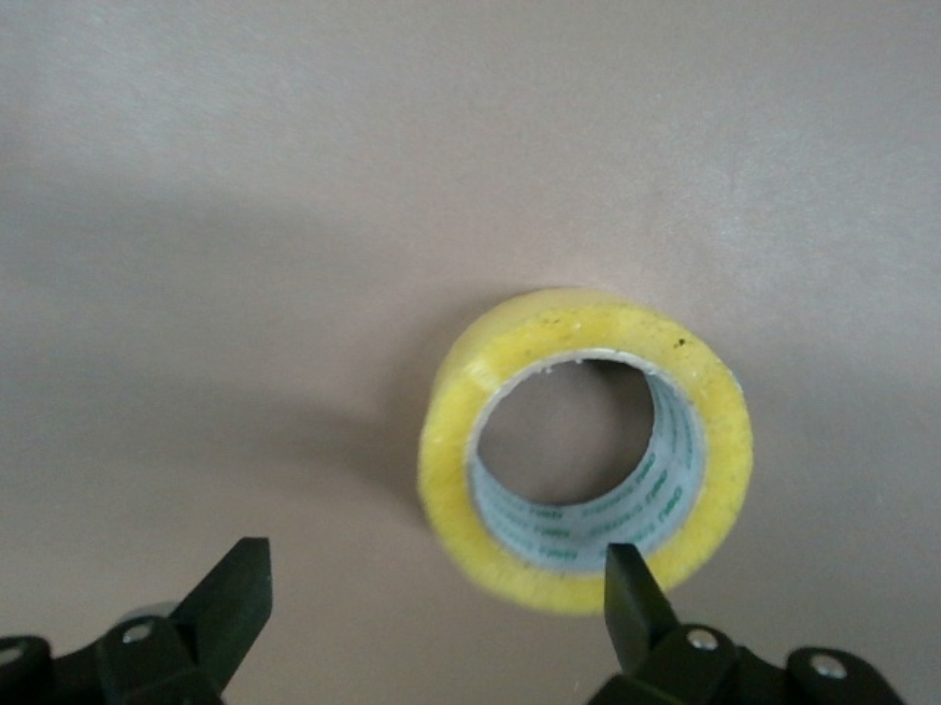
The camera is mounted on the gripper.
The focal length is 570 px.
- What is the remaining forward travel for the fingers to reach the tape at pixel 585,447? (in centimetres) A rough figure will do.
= 7
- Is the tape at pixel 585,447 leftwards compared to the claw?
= no
